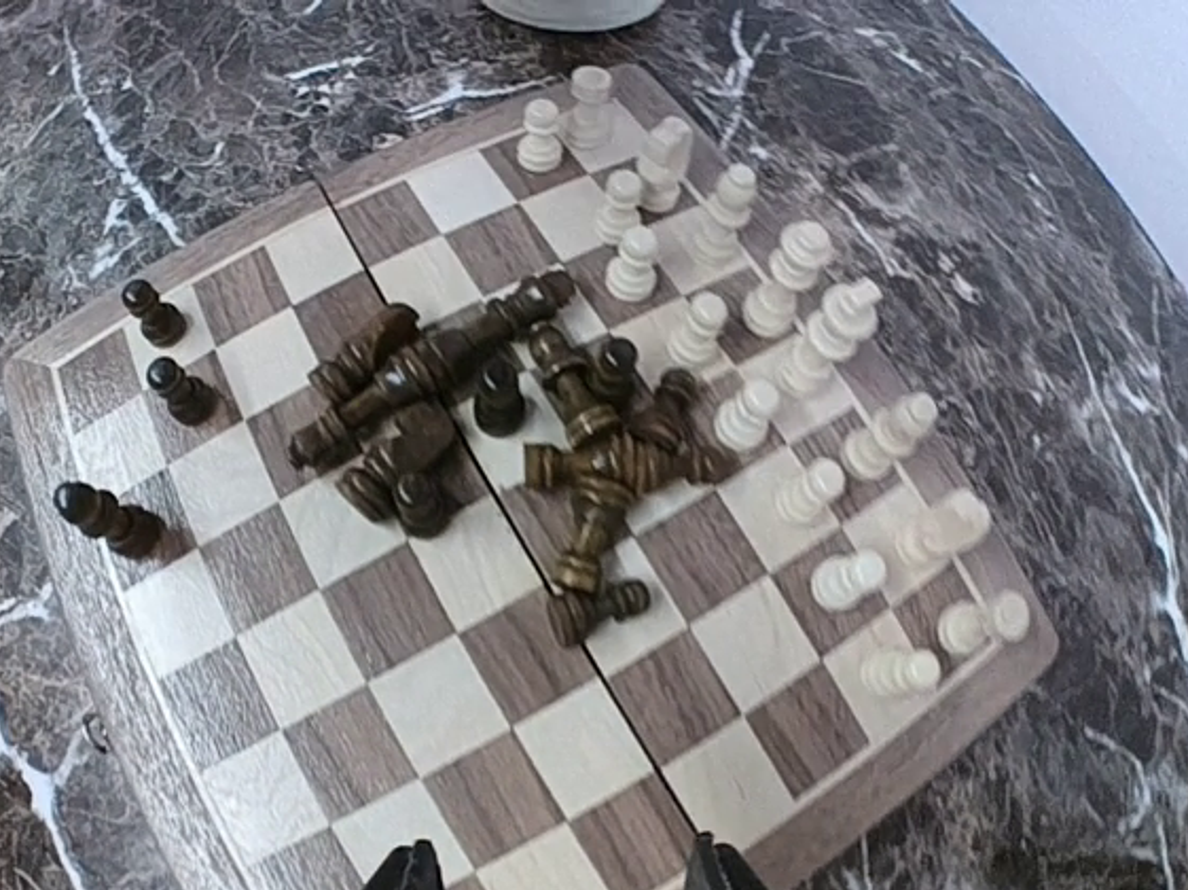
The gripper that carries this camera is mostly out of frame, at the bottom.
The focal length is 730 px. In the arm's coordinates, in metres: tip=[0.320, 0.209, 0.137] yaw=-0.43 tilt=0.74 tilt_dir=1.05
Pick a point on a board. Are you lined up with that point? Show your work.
Board: at (329, 689)
Going straight down, the gripper lands at: (536, 803)
Error right in the image ~ -0.058 m
Error up in the image ~ 0.031 m
Image right, in the arm's axes = (cos(yaw), sin(yaw)) = (cos(-0.43), sin(-0.43)) = (0.909, -0.417)
Image up, in the arm's axes = (-sin(yaw), cos(yaw)) = (0.417, 0.909)
Move = error right * image right + error up * image up = -0.058 * (0.909, -0.417) + 0.031 * (0.417, 0.909) = (-0.040, 0.052) m
Target = tip + move = (0.320, 0.209) + (-0.040, 0.052) = (0.280, 0.261) m
Distance to move = sqrt((-0.040)**2 + 0.052**2) = 0.066 m
Lined up (within 0.02 m)? 0.066 >= 0.02, so no
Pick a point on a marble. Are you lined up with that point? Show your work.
Marble: at (1068, 874)
Going straight down, the gripper lands at: (536, 803)
Error right in the image ~ 0.207 m
Error up in the image ~ -0.053 m
Image right, in the arm's axes = (cos(yaw), sin(yaw)) = (cos(-0.43), sin(-0.43)) = (0.909, -0.417)
Image up, in the arm's axes = (-sin(yaw), cos(yaw)) = (0.417, 0.909)
Move = error right * image right + error up * image up = 0.207 * (0.909, -0.417) + (-0.053) * (0.417, 0.909) = (0.166, -0.134) m
Target = tip + move = (0.320, 0.209) + (0.166, -0.134) = (0.486, 0.075) m
Distance to move = sqrt(0.166**2 + (-0.134)**2) = 0.213 m
Lined up (within 0.02 m)? 0.213 >= 0.02, so no
